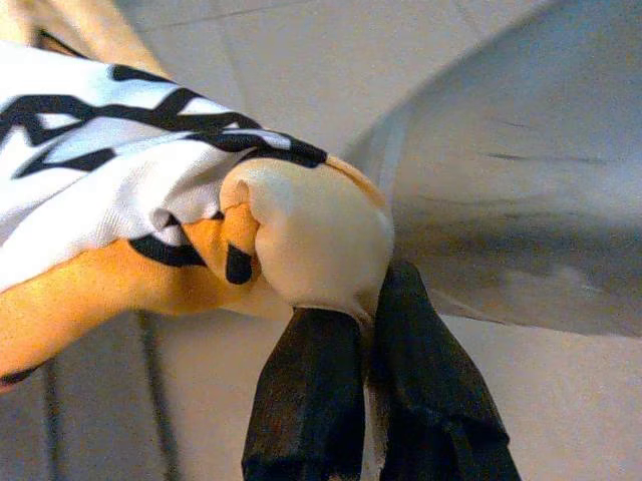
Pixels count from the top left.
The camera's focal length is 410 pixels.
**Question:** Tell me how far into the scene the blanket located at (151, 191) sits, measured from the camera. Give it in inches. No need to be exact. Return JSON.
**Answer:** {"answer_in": 3}

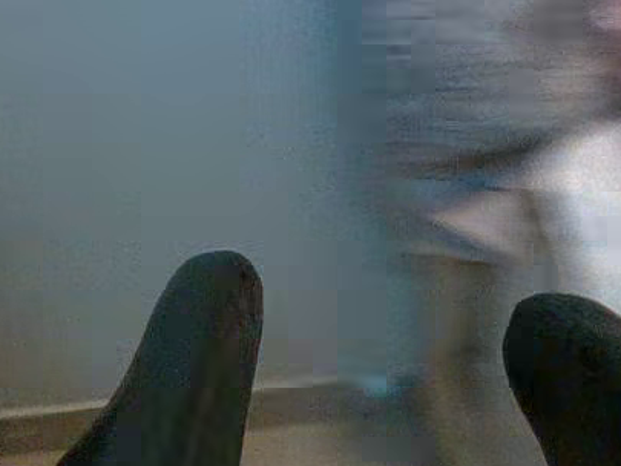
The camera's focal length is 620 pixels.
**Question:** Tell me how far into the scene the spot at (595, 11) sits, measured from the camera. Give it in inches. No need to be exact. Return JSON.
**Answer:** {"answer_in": 17}

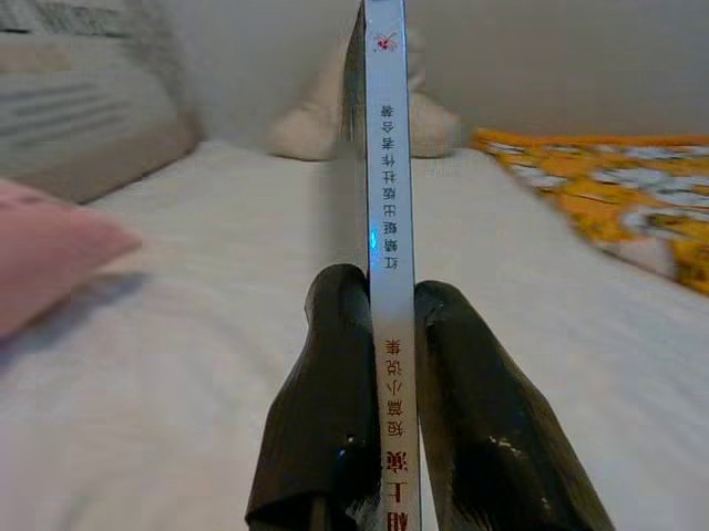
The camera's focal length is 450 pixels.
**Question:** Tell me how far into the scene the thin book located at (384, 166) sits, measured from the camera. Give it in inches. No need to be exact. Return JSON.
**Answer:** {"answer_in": 4}

